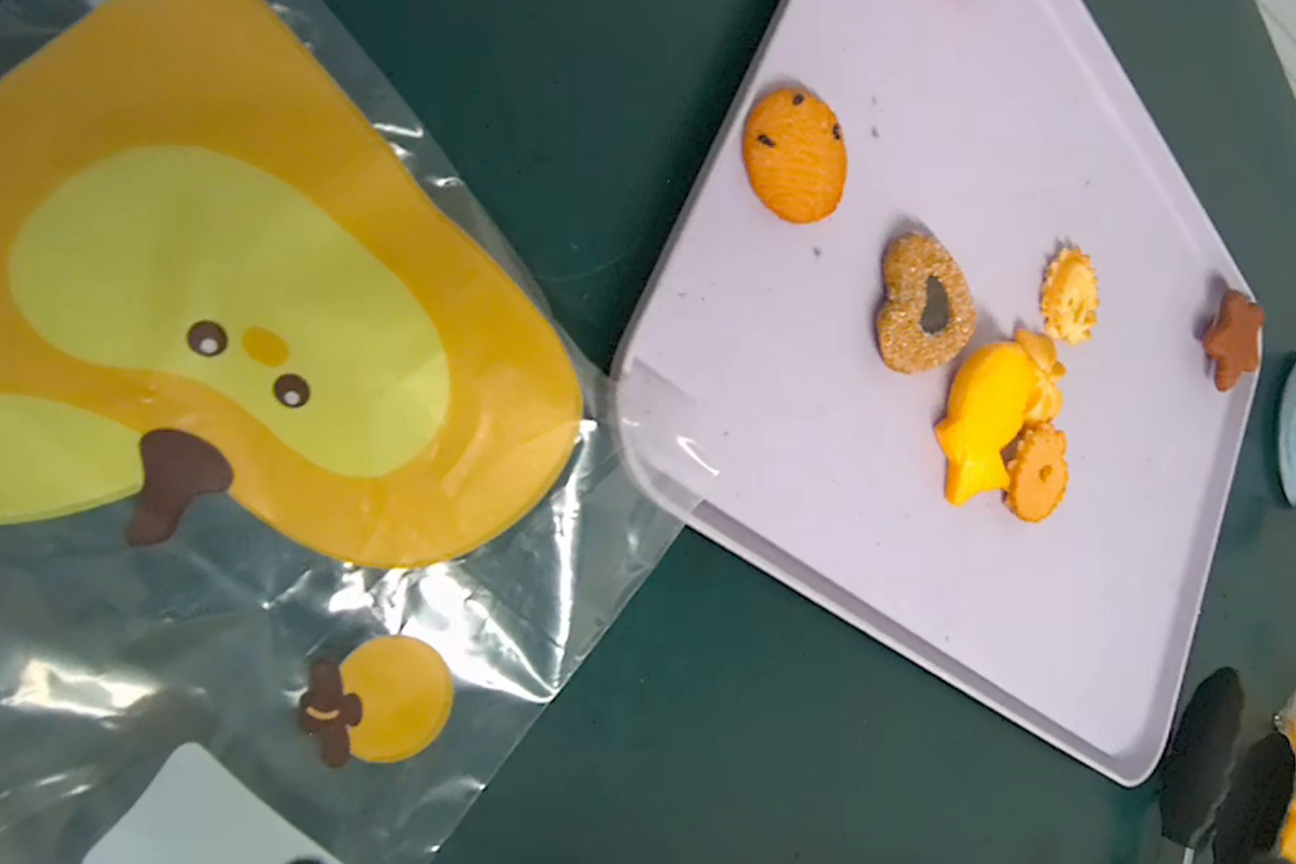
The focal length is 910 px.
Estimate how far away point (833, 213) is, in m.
0.313
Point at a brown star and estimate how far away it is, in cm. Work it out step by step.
Location: (1235, 331)
Endpoints: (1229, 390), (1236, 291)
Size in the image = √((1236 - 1229)² + (390 - 291)²) = 99 px
True size ≈ 5.1 cm
Distance from the camera = focal length × true size / size in the image = 910 × 5.1 / 99 = 46.9 cm
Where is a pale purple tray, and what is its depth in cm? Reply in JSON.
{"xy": [1001, 134], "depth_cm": 37.5}
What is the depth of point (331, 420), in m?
0.205
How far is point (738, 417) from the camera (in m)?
0.290
